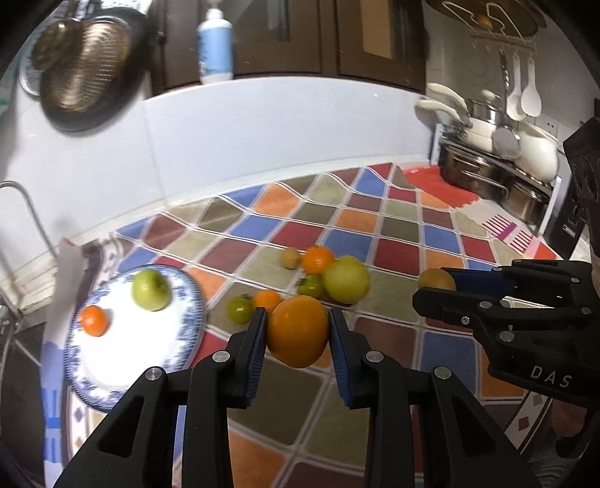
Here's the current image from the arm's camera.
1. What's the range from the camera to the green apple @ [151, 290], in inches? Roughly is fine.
9
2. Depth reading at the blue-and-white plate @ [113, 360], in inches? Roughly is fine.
7
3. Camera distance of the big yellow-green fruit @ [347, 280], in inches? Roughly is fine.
9
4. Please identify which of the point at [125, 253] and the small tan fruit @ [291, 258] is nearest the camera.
small tan fruit @ [291, 258]
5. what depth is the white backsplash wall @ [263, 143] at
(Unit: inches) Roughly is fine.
16
